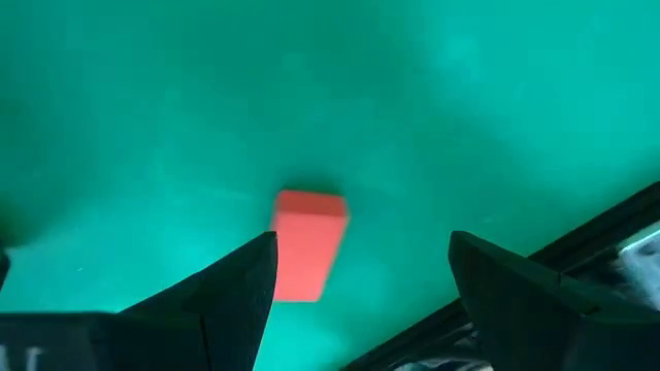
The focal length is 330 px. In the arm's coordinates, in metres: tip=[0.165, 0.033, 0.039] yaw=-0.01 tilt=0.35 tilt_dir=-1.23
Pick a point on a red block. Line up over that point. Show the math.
Red block: pixel (310, 222)
Going straight down, the gripper lands at: (345, 171)
Offset right in the picture ≈ -0.016 m
Offset up in the picture ≈ -0.014 m
Picture right, in the arm's axes = (cos(yaw), sin(yaw)) = (cos(-0.01), sin(-0.01)) = (1.000, -0.010)
Picture up, in the arm's axes = (-sin(yaw), cos(yaw)) = (0.010, 1.000)
Move = offset right * picture right + offset up * picture up = -0.016 * (1.000, -0.010) + (-0.014) * (0.010, 1.000) = (-0.016, -0.014) m
Target = tip + move = (0.165, 0.033) + (-0.016, -0.014) = (0.149, 0.019) m
Distance to move = sqrt((-0.016)^2 + (-0.014)^2) = 0.021 m
Already lined up (within 0.02 m)? 0.021 >= 0.02, so no
